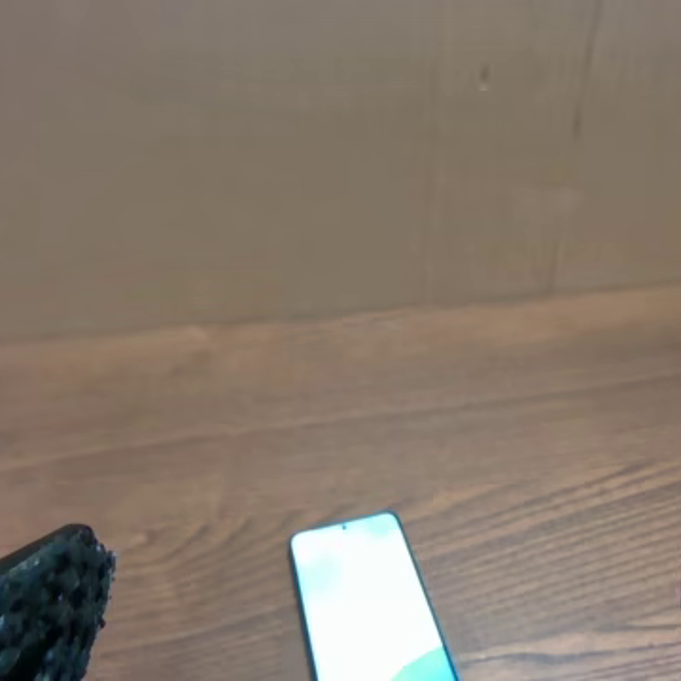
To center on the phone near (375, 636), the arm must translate left.
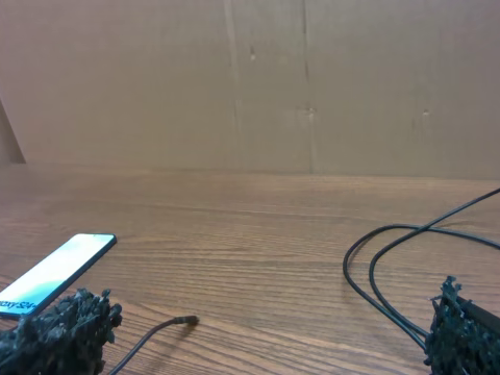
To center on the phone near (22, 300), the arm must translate left.
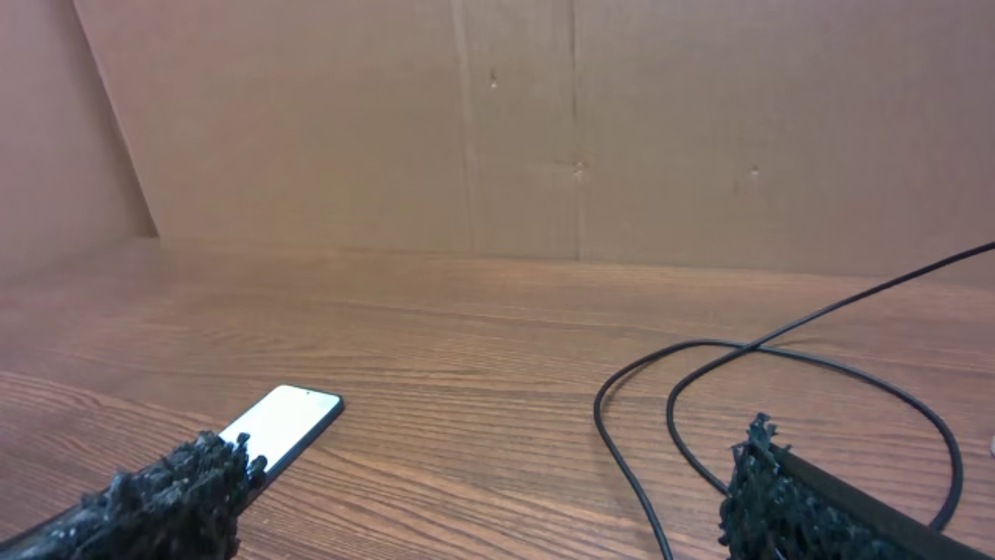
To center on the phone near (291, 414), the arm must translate left.
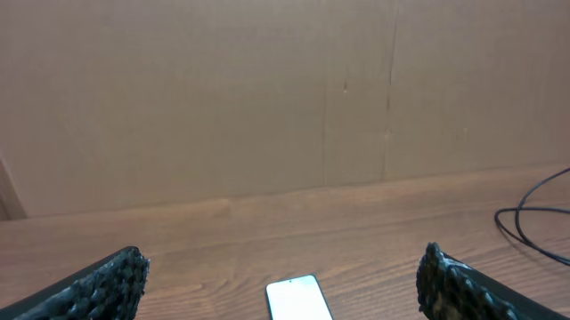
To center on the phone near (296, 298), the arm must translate right.
